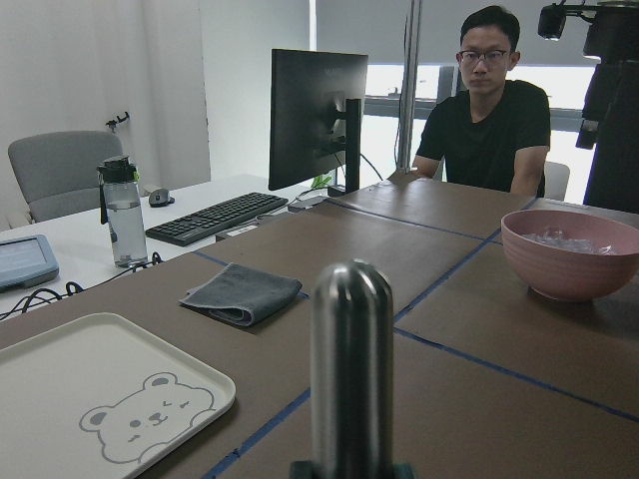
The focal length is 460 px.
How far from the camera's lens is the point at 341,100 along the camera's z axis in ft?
4.281

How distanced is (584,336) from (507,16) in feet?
4.040

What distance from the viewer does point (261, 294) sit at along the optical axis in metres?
0.653

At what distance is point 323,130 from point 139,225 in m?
0.540

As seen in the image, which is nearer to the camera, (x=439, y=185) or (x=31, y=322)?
(x=31, y=322)

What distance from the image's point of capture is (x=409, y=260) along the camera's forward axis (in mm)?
802

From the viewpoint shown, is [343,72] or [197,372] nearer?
[197,372]

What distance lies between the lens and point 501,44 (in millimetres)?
1461

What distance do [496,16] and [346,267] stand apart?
161.4 cm

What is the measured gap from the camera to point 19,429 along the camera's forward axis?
1.391ft

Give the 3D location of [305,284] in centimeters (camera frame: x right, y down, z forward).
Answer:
(-2.3, 6.5, 70.9)

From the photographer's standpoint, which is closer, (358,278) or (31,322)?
(358,278)

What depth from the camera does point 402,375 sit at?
50.9 cm

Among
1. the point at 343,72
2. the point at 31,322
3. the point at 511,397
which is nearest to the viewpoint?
the point at 511,397

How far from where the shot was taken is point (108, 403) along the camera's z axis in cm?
45.9

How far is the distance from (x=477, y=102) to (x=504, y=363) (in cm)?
127.4

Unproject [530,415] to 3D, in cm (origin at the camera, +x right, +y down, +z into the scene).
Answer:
(20.6, 17.0, 45.3)

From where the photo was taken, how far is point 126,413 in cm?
44.7

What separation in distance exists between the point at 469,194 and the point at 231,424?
38.19 inches

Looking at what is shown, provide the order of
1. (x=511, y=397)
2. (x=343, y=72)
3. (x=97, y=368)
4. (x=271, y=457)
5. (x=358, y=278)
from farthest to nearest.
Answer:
(x=343, y=72) > (x=97, y=368) > (x=511, y=397) > (x=271, y=457) > (x=358, y=278)

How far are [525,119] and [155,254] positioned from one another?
128.0cm

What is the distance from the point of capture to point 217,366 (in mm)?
519

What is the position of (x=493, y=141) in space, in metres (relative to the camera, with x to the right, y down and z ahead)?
(0.600, -0.350, 1.606)
